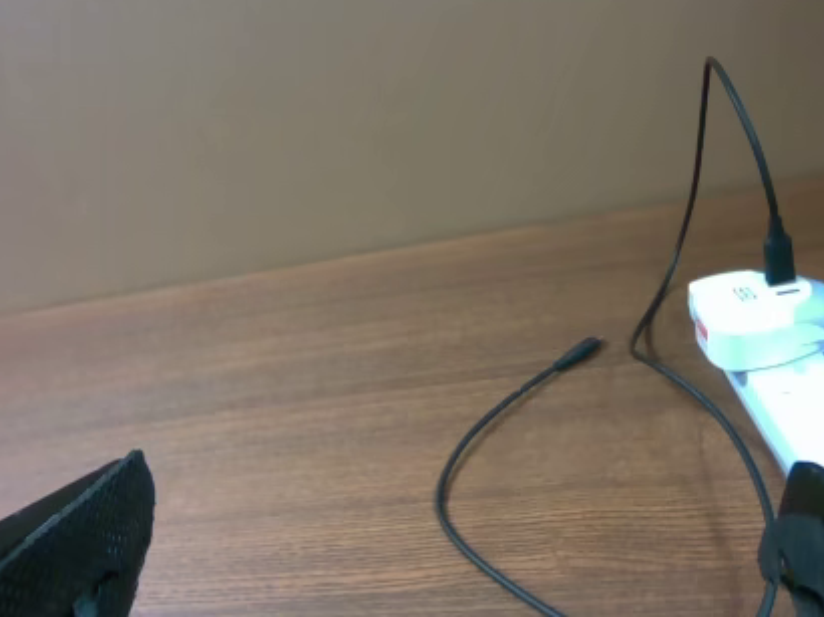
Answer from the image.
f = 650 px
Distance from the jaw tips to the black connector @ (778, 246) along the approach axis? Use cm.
23.9
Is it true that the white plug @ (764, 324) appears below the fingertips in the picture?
no
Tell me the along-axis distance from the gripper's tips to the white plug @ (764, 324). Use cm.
21.4
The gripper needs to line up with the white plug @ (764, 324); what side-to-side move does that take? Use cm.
right by 15.0
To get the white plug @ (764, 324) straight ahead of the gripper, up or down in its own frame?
down
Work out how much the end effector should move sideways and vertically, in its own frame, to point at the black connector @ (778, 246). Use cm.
right by 16.2, down by 6.6
